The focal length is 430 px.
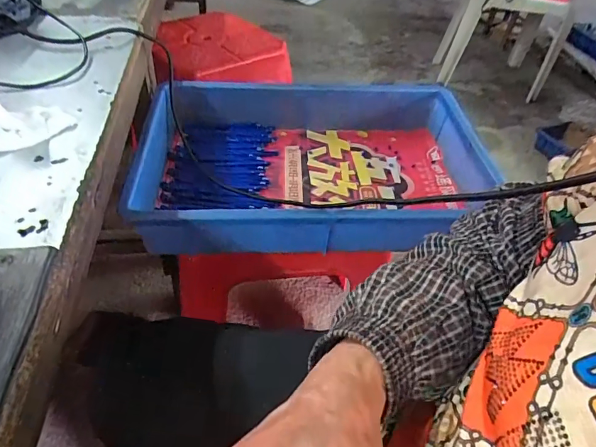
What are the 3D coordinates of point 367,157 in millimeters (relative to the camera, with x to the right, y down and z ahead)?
(106, -100, 660)

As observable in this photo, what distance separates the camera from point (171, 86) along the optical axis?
0.662 metres

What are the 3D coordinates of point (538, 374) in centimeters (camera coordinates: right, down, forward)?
(10.0, 6.3, 17.9)

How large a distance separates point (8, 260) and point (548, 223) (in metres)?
0.321

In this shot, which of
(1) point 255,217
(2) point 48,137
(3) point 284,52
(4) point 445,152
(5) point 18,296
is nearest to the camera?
(5) point 18,296

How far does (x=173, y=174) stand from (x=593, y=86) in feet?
7.242

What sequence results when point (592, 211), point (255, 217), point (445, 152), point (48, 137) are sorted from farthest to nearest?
1. point (445, 152)
2. point (255, 217)
3. point (48, 137)
4. point (592, 211)

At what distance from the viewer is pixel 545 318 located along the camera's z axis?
0.197 meters

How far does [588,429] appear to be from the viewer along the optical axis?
15.3cm

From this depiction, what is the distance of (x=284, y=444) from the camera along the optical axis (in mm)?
165

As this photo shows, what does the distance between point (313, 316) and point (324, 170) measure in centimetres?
49.6

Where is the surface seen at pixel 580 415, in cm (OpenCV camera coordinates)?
(10.3, 7.0, 15.7)

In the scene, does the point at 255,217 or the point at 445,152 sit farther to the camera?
the point at 445,152

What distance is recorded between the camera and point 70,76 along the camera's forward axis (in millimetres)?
456

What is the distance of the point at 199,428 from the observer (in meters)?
0.855

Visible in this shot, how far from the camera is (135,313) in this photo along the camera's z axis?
0.972 m

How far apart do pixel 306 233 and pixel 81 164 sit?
231 mm

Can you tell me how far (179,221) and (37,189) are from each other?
14.3 centimetres

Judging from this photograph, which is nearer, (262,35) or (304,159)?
(304,159)

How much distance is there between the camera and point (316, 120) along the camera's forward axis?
704mm

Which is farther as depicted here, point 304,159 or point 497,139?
point 497,139

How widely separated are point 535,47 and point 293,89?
1.873 metres

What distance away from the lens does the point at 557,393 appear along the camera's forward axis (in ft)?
0.550
